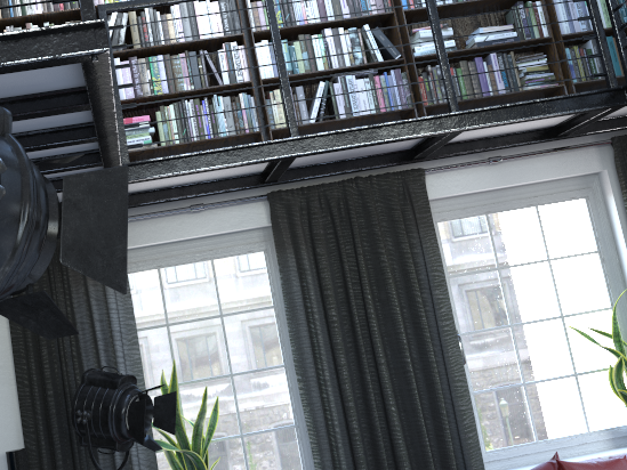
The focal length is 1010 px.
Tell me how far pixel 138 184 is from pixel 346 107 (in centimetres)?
127

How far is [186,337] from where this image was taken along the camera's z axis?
5.91 metres

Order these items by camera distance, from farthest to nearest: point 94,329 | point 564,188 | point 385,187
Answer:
point 564,188
point 385,187
point 94,329

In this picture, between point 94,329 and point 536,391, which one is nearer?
point 94,329

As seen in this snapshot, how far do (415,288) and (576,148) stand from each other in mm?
1320

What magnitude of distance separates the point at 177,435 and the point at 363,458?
1.03m

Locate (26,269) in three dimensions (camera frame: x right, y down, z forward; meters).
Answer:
(-0.42, 0.05, 1.48)

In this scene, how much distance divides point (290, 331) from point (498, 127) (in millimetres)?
1647

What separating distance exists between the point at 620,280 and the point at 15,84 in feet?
14.3

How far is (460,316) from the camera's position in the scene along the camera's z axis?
6192mm

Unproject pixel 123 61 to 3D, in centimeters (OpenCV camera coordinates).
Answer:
(-110, -101, 578)

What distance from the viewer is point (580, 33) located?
6.06 m

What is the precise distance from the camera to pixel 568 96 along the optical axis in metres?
5.28

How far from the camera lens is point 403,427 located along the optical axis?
230 inches

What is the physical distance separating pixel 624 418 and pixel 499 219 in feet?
4.43

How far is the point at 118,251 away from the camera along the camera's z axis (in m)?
1.57

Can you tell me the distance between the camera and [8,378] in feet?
18.3

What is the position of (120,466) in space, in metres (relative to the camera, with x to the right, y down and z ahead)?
(-0.96, 1.14, 5.05)

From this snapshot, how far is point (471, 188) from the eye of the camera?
6143 millimetres

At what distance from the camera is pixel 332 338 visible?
577cm

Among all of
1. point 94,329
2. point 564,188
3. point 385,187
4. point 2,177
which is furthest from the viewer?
point 564,188

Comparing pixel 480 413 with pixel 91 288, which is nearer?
pixel 91 288

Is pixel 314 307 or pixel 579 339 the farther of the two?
pixel 579 339
